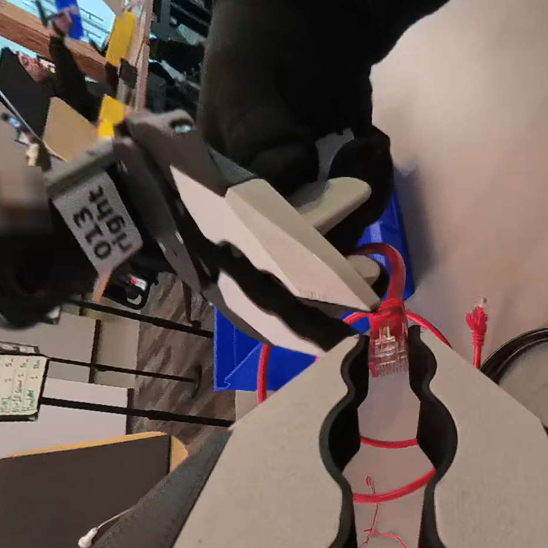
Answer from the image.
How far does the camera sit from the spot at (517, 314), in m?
About 0.346 m.
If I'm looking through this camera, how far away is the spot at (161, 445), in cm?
About 49.3 cm.
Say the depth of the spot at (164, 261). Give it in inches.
About 119.3 in.
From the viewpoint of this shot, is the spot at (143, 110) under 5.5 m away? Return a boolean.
True
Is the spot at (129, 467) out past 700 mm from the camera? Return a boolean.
False
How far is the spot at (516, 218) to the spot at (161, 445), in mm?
About 399 mm.
